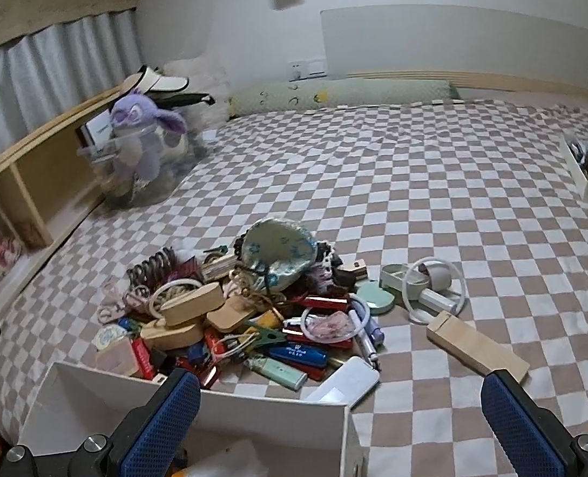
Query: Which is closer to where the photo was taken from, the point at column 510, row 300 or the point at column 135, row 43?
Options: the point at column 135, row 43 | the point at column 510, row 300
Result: the point at column 510, row 300
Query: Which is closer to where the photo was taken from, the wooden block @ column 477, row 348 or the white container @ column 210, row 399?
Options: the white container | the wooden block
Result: the white container
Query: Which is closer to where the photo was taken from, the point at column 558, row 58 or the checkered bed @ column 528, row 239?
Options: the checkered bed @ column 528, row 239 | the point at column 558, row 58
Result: the checkered bed @ column 528, row 239
